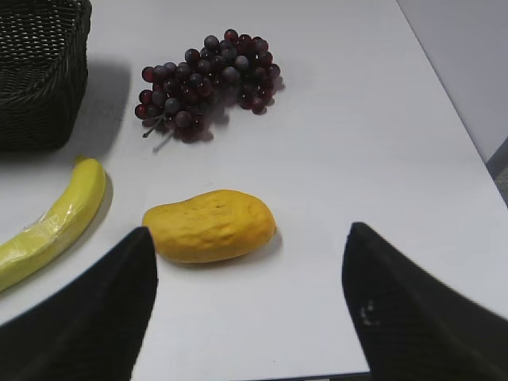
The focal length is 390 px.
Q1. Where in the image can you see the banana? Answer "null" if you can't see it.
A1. x=51, y=223

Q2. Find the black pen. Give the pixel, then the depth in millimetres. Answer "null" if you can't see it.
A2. null

